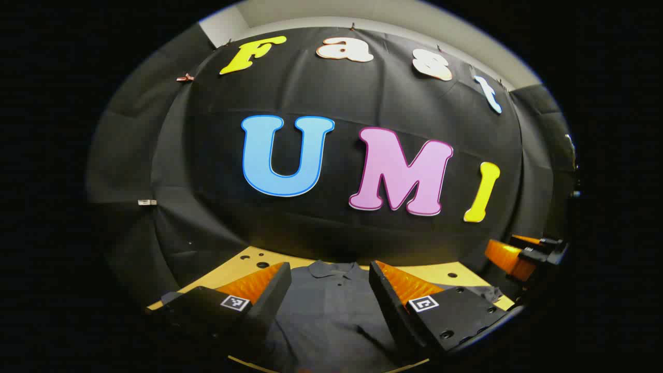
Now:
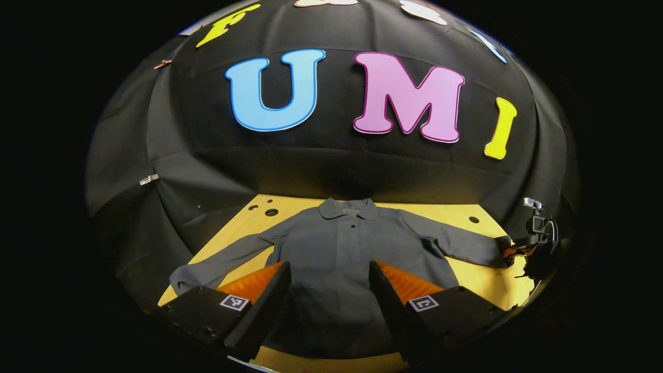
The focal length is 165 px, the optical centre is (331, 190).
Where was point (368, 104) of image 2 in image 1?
[364, 182]
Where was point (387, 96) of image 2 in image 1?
[381, 175]
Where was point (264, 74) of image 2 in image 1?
[277, 135]
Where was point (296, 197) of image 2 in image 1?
[286, 255]
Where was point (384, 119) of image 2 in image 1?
[376, 197]
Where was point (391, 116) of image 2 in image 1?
[382, 194]
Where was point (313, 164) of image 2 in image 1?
[308, 229]
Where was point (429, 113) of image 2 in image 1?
[416, 190]
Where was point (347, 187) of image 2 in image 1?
[335, 252]
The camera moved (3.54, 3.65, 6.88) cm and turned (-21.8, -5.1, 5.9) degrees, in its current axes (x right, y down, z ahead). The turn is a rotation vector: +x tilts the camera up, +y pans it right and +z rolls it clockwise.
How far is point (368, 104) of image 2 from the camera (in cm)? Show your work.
Match in image 1: (364, 182)
Lens distortion: too large to triangulate
Estimated depth ≈ 39.9 cm
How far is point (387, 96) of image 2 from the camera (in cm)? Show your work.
Match in image 1: (381, 175)
Lens distortion: too large to triangulate
Estimated depth ≈ 37.6 cm
